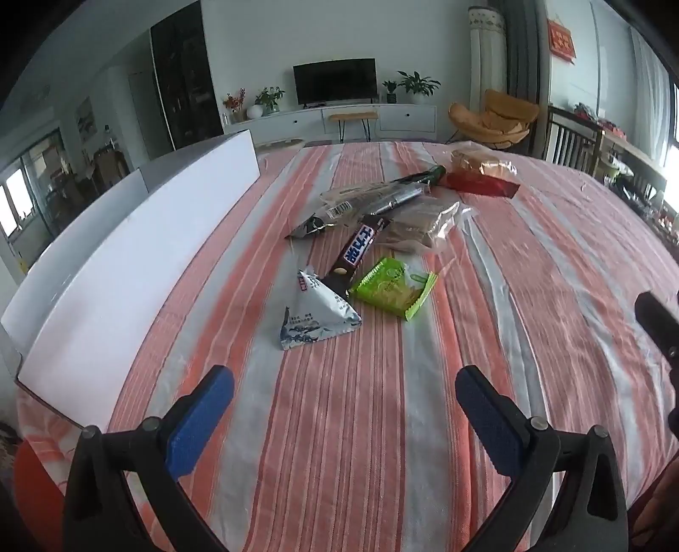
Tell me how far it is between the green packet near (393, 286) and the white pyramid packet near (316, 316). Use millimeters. Roughly 68 mm.
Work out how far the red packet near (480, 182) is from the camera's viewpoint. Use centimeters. 29.9 cm from the camera.
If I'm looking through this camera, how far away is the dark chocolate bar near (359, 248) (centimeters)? The depth is 22.1 cm.
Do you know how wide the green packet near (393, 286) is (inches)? I'd say 2.1 in.
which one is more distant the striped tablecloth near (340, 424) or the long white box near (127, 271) I think the long white box.
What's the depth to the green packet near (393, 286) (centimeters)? About 20.8 cm from the camera.
